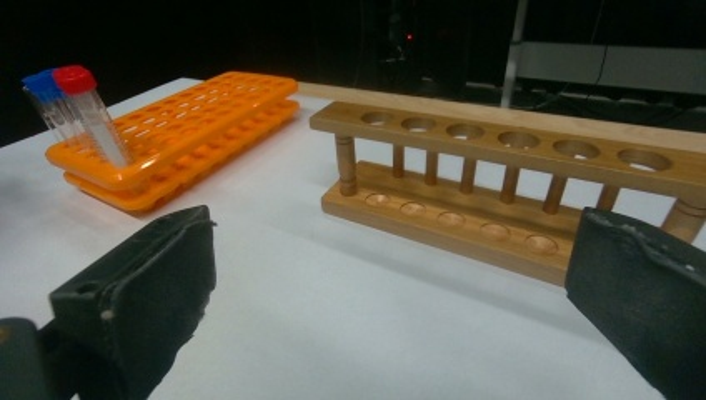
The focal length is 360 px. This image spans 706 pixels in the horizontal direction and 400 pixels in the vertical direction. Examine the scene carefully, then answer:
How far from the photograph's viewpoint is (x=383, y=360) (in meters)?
0.196

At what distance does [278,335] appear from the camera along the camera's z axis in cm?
21.3

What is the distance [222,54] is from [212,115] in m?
1.333

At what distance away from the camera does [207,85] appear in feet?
1.481

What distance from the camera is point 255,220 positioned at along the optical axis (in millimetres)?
303

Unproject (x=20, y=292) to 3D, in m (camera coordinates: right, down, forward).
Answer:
(-0.237, 0.066, 0.257)

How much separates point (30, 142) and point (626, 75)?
1.776 meters

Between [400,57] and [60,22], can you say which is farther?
[400,57]

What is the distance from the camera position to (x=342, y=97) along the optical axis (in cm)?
56.5

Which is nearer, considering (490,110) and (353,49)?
(490,110)

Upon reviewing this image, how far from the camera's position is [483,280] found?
233 mm

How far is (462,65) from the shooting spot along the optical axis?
162.8 centimetres

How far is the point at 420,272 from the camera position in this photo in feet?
0.799

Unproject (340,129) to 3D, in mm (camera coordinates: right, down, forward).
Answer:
(-7, -48, 244)

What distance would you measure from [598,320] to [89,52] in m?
1.364

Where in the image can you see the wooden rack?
(517,187)

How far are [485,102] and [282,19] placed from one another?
1.090m

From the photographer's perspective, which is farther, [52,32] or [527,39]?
[527,39]
